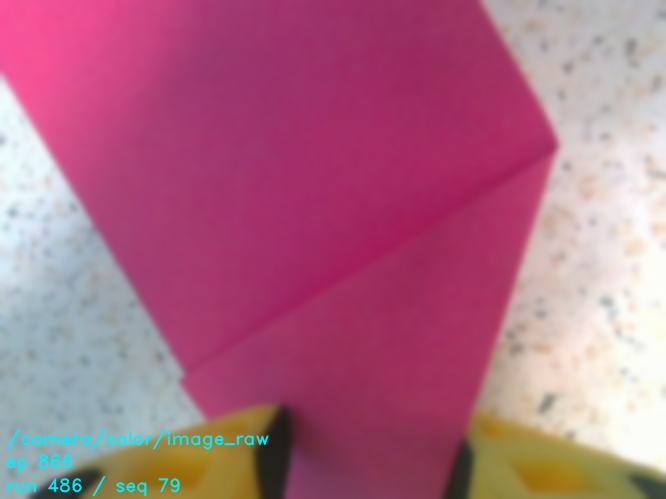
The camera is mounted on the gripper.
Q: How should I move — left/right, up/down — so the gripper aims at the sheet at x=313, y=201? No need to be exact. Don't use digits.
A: One centimetre to the left, four centimetres up.
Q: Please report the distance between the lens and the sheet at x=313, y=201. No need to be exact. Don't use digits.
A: Nine centimetres.
